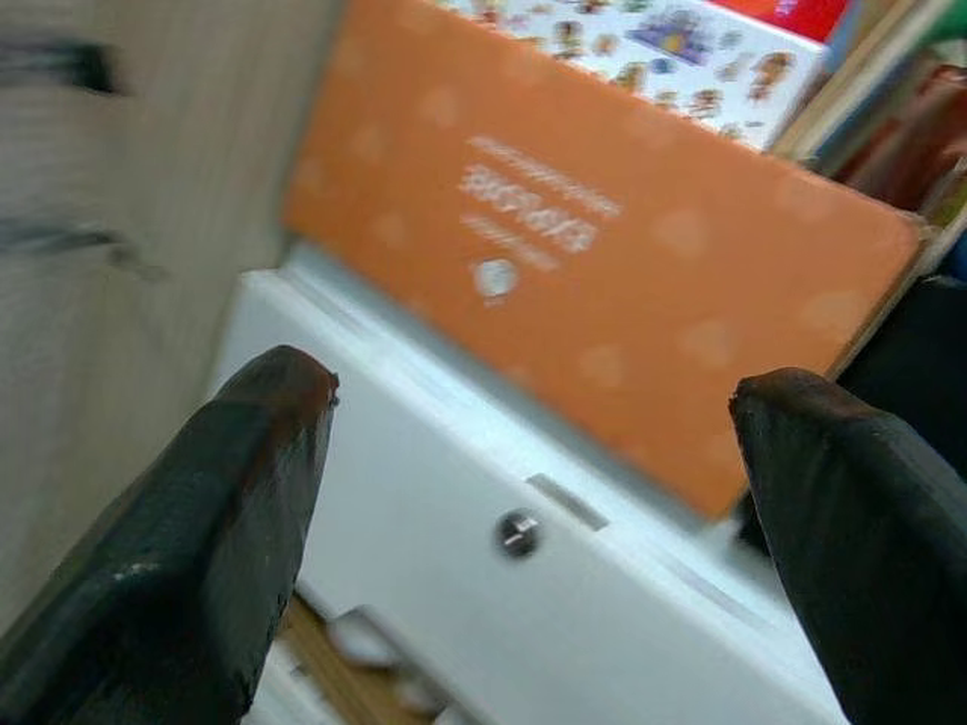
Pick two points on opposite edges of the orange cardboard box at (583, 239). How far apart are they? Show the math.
Real size ≈ 17.2 cm
Edge pixels: (519, 382), (645, 103)
Apparent size = √((645 − 519)² + (382 − 103)²) = 306 px
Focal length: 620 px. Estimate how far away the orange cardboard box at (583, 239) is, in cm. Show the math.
Depth = focal length × real size ÷ apparent size = 620 × 17.2 ÷ 306 = 34.8 cm
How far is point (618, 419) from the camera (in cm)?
34.8
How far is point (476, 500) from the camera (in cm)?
37.5
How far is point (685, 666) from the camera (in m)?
0.328
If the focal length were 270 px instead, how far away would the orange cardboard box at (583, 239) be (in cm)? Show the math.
Depth = focal length × real size ÷ apparent size = 270 × 17.2 ÷ 306 = 15.2 cm
